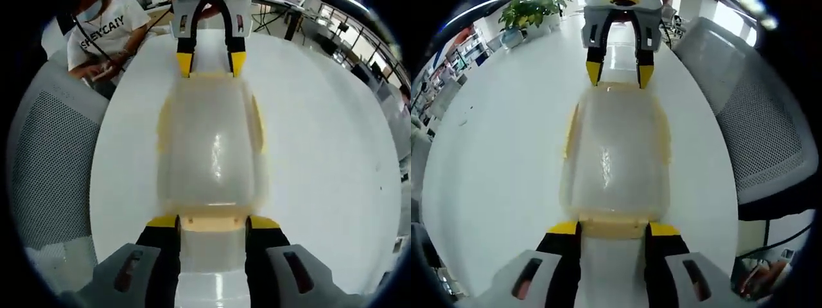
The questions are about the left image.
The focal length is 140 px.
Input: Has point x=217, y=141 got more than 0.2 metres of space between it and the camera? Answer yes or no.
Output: No.
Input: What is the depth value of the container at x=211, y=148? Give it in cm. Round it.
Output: 14 centimetres, roughly.
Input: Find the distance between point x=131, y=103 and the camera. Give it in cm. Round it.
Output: About 17 centimetres.
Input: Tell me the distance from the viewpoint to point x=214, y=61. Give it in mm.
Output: Around 201 millimetres.
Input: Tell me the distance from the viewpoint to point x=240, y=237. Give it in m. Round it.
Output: Around 0.12 metres.
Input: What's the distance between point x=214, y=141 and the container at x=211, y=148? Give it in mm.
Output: Best guess: 7 millimetres.
